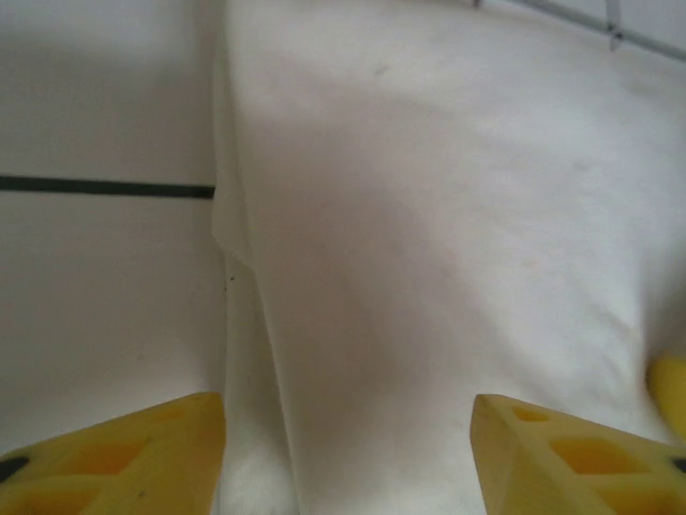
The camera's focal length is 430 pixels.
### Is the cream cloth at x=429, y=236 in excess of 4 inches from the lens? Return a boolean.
True

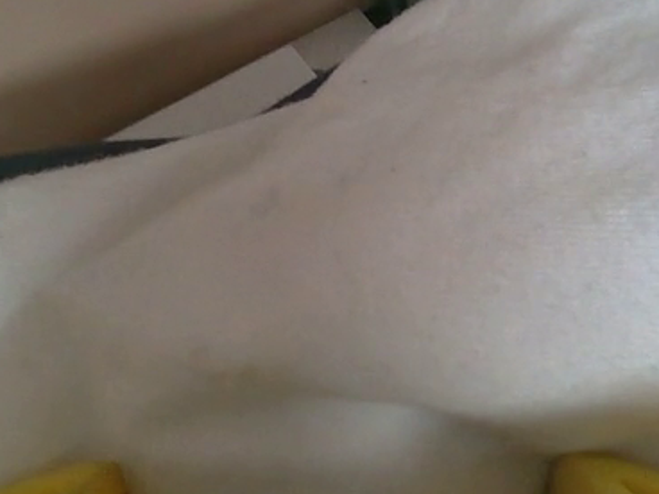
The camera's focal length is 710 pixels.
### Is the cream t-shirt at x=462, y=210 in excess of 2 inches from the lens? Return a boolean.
True

